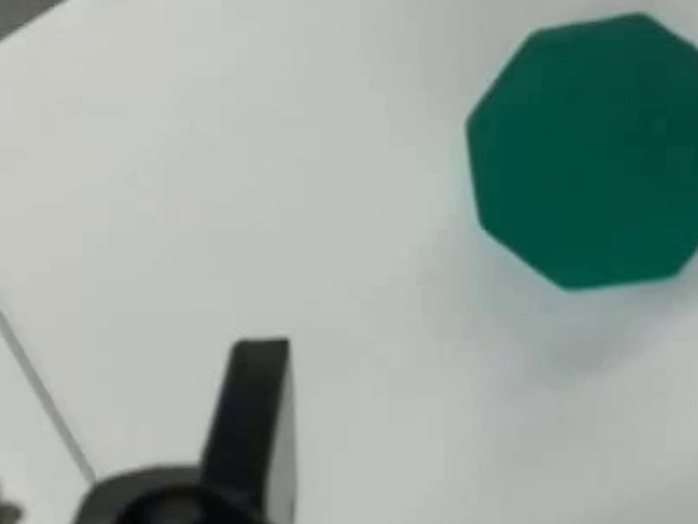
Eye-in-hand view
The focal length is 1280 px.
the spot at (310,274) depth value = 23.1 centimetres.
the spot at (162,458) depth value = 24.2 centimetres.
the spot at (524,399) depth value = 22.6 centimetres.
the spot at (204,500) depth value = 11.7 centimetres.
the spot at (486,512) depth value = 23.1 centimetres.
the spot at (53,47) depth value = 23.5 centimetres.
